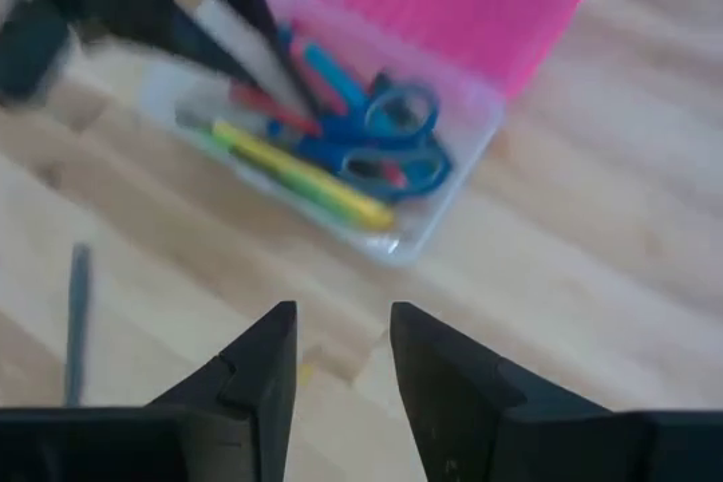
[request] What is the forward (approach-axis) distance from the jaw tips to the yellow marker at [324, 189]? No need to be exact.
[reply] 7 inches
